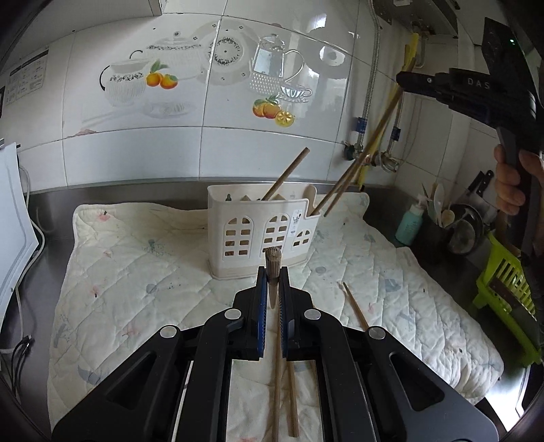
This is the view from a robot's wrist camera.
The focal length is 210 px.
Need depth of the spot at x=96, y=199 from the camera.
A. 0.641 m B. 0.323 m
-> B.
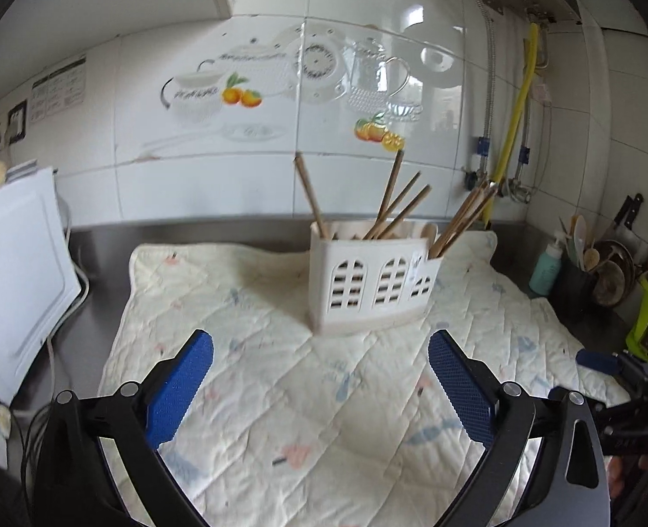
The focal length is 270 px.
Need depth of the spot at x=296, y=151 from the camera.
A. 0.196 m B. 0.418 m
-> B.
